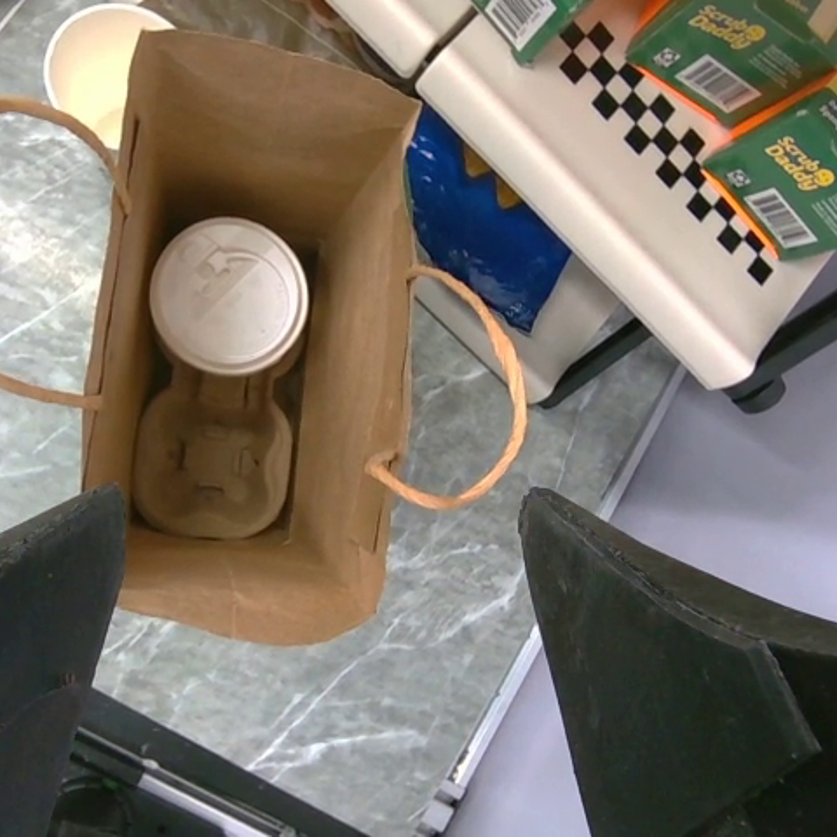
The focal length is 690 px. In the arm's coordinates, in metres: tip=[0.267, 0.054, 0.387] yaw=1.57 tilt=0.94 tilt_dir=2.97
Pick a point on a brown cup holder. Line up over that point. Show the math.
Brown cup holder: at (215, 468)
Going straight down, the gripper lands at: (231, 460)
Gap right in the image: about -0.011 m
Gap up in the image: about -0.006 m
Image right, in the arm's axes = (cos(yaw), sin(yaw)) = (cos(1.57), sin(1.57)) = (0.001, 1.000)
Image up, in the arm's axes = (-sin(yaw), cos(yaw)) = (-1.000, 0.001)
Move = gap right * image right + gap up * image up = -0.011 * (0.001, 1.000) + (-0.006) * (-1.000, 0.001) = (0.006, -0.011) m
New position = tip + move = (0.267, 0.054) + (0.006, -0.011) = (0.273, 0.043) m
Distance to move = sqrt(0.006^2 + (-0.011)^2) = 0.013 m
Lined up before moving (within 0.02 m)? 0.013 < 0.02, so yes
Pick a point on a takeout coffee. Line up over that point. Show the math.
Takeout coffee: at (227, 297)
Going straight down, the gripper lands at: (231, 460)
Gap right in the image: about -0.009 m
Gap up in the image: about 0.095 m
Image right, in the arm's axes = (cos(yaw), sin(yaw)) = (cos(1.57), sin(1.57)) = (0.001, 1.000)
Image up, in the arm's axes = (-sin(yaw), cos(yaw)) = (-1.000, 0.001)
Move = gap right * image right + gap up * image up = -0.009 * (0.001, 1.000) + 0.095 * (-1.000, 0.001) = (-0.095, -0.009) m
New position = tip + move = (0.267, 0.054) + (-0.095, -0.009) = (0.172, 0.045) m
Distance to move = sqrt((-0.095)^2 + (-0.009)^2) = 0.095 m
Lined up before moving (within 0.02 m)? 0.095 >= 0.02, so no
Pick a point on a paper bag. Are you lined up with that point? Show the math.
Paper bag: at (244, 122)
Going straight down, the gripper lands at: (231, 460)
Gap right in the image: about -0.006 m
Gap up in the image: about 0.159 m
Image right, in the arm's axes = (cos(yaw), sin(yaw)) = (cos(1.57), sin(1.57)) = (0.001, 1.000)
Image up, in the arm's axes = (-sin(yaw), cos(yaw)) = (-1.000, 0.001)
Move = gap right * image right + gap up * image up = -0.006 * (0.001, 1.000) + 0.159 * (-1.000, 0.001) = (-0.159, -0.006) m
New position = tip + move = (0.267, 0.054) + (-0.159, -0.006) = (0.108, 0.048) m
Distance to move = sqrt((-0.159)^2 + (-0.006)^2) = 0.159 m
Lined up (within 0.02 m)? 0.159 >= 0.02, so no
